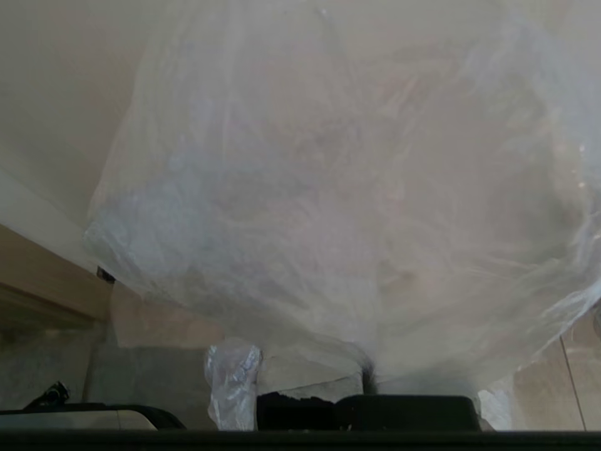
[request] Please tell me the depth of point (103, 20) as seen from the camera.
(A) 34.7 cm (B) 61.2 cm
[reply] (A)
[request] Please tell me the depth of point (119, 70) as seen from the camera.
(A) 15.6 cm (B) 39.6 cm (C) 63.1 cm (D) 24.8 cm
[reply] (B)
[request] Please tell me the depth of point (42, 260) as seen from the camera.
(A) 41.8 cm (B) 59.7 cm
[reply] (B)
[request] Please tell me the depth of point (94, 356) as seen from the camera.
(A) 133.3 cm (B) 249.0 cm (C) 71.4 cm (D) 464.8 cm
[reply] (C)
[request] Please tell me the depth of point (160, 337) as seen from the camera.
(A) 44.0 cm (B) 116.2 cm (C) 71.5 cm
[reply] (C)
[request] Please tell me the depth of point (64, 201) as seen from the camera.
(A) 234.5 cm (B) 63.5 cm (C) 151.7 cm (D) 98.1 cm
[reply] (B)
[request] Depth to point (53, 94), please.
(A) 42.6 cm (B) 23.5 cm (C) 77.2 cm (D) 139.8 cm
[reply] (A)
